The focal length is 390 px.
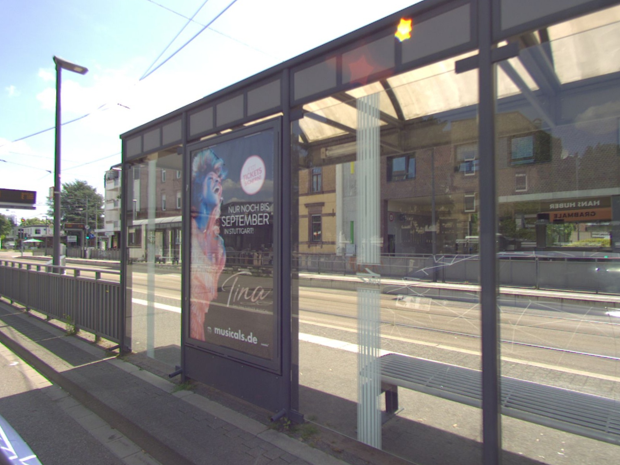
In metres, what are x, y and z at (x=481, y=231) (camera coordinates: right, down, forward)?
(0.84, -0.01, 1.91)

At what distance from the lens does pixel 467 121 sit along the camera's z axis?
374 centimetres

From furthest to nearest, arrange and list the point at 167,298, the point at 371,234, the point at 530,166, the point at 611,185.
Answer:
1. the point at 530,166
2. the point at 611,185
3. the point at 167,298
4. the point at 371,234

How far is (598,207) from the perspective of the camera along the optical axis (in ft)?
78.6

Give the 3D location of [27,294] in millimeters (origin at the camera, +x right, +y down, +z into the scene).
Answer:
(-5559, 1185, 7564)

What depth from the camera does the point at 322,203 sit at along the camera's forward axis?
2.63 m

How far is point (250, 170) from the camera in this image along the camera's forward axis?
3.10 metres

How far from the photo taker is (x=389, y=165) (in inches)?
91.5

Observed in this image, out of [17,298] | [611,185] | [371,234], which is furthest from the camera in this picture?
[611,185]

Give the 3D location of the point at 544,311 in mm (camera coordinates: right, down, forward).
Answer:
(5603, 1836, 9390)

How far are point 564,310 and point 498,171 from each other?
9167 mm

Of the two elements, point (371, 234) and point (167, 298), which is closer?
point (371, 234)

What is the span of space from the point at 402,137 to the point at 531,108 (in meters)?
1.18

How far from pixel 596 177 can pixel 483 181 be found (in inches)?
827

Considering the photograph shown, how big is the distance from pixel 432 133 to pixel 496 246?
2359 millimetres

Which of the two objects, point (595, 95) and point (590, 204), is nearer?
point (595, 95)

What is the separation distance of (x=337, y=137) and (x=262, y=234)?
0.92 meters

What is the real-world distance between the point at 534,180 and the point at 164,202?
4020 cm

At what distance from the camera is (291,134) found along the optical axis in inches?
110

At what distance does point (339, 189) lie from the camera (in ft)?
8.24

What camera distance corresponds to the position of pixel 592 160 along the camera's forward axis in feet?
61.1

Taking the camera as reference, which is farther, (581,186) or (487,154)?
(581,186)

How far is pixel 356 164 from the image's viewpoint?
7.79ft
